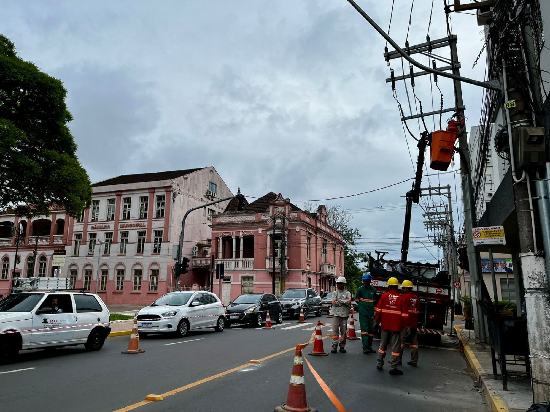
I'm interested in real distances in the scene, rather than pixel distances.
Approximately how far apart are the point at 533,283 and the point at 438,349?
26.7 feet

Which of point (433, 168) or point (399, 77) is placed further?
point (399, 77)

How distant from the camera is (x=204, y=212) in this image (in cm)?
4822

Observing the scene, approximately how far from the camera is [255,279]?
40.5 meters

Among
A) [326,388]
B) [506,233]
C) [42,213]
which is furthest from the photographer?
[42,213]

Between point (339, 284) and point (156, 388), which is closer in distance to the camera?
point (156, 388)

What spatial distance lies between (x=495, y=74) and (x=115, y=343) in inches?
481

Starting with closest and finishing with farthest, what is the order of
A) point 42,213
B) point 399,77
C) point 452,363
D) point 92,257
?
point 452,363 → point 399,77 → point 42,213 → point 92,257

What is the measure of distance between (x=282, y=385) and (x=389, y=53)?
37.2ft

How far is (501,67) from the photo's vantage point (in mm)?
6625

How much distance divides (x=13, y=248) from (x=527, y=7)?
177ft

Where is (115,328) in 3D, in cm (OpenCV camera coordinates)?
(-605, 467, 1656)

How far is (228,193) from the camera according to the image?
55.0 m

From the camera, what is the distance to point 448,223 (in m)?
38.7

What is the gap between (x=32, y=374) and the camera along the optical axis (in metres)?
7.94

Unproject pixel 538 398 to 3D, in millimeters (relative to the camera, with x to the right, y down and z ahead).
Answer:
(3232, 2357, 5357)

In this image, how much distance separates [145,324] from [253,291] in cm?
2618

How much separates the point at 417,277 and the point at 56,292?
1021cm

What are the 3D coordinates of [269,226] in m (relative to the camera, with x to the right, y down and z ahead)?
(-0.51, 1.90, 41.15)

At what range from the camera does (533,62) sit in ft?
24.1

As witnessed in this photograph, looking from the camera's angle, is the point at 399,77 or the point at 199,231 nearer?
the point at 399,77

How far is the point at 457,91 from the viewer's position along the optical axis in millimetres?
13704

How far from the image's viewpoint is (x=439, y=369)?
31.0ft
